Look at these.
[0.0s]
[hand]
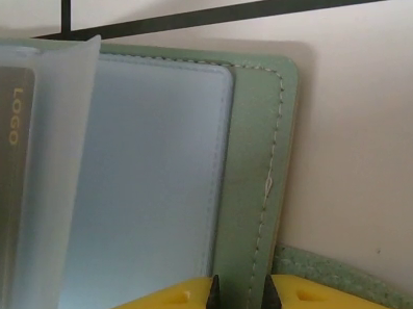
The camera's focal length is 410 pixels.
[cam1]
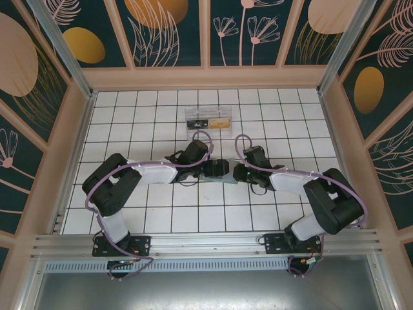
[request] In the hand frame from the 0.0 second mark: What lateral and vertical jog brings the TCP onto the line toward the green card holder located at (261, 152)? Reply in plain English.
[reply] Move 0.4 cm to the right and 3.1 cm up to align with the green card holder located at (261, 152).
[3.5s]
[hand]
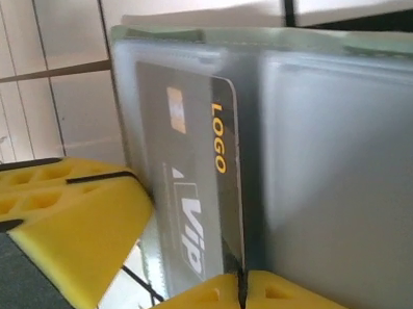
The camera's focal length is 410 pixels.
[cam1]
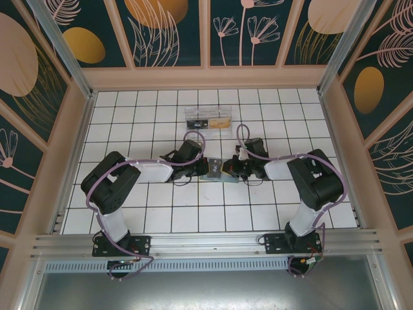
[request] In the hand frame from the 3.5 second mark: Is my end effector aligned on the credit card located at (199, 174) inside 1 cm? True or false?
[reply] False
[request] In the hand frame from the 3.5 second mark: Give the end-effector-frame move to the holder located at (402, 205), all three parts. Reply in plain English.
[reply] It needs 2.4 cm to the right, 3.5 cm up and 1.4 cm back.
